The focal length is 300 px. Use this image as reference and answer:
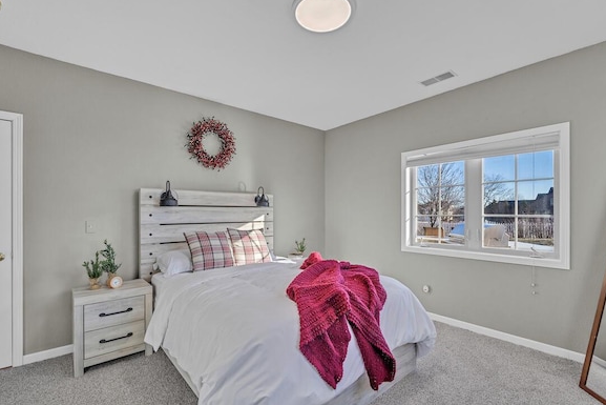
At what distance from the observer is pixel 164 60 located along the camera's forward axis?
8.76ft

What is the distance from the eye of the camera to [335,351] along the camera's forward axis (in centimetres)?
161

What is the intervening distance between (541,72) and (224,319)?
337 cm

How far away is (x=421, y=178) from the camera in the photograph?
12.7 feet

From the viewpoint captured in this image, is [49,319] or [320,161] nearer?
[49,319]

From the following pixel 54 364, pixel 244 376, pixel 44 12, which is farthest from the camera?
pixel 54 364

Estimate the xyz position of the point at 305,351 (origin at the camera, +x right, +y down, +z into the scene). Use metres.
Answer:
(0.01, 0.76, 1.53)

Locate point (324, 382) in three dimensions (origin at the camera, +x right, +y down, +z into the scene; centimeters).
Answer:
(11, 93, 155)

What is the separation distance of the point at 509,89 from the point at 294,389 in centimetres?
324

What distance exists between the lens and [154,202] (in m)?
3.09

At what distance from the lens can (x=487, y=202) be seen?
3.26 metres

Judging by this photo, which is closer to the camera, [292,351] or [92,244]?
[292,351]

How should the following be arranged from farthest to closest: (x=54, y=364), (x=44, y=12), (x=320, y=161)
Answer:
1. (x=320, y=161)
2. (x=54, y=364)
3. (x=44, y=12)

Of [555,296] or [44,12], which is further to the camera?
[555,296]

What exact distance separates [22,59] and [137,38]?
1.07 meters

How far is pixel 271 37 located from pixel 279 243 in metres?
2.66

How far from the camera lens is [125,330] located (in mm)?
2513

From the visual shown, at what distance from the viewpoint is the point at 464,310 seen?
3.27 metres

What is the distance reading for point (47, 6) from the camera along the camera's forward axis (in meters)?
2.01

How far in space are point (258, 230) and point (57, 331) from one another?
2112mm

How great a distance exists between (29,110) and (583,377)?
479 centimetres

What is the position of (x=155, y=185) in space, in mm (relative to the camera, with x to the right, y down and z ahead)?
(-1553, -175, 3198)

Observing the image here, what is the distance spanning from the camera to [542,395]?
82.5 inches
